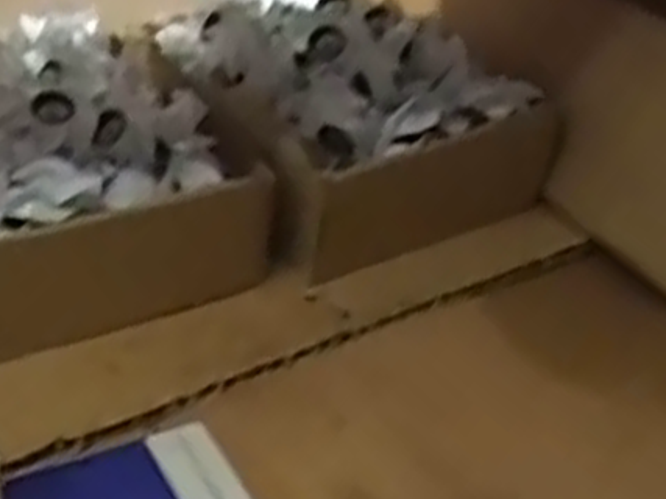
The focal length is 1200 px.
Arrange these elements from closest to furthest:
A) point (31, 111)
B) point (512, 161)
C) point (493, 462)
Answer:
point (493, 462) < point (31, 111) < point (512, 161)

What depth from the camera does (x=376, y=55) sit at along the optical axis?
670mm

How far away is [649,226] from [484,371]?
224 millimetres

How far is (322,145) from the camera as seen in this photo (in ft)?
2.145

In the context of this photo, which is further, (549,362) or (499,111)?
(499,111)

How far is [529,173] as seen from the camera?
70.2 cm

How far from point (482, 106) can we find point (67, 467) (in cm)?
31.1

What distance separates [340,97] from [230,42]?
78mm

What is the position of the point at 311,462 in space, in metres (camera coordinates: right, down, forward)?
(-0.010, 0.098, 0.550)

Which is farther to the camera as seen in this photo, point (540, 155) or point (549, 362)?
point (540, 155)

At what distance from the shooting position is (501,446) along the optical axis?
55.2 cm

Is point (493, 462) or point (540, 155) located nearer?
point (493, 462)

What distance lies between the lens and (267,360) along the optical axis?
595mm

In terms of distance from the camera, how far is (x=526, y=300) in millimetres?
640

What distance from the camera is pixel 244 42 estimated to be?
2.234 feet

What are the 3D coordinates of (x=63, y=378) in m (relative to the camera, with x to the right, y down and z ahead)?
(-0.126, 0.060, 0.554)

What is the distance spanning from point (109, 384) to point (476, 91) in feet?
0.889

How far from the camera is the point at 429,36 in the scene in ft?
2.372

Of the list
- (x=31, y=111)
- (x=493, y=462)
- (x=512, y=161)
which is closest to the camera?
(x=493, y=462)

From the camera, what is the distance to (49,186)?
55.1 cm

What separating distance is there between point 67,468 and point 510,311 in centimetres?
24.4

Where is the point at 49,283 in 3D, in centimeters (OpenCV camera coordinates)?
(-15.3, 1.8, 64.0)

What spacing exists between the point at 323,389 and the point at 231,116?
0.557 ft
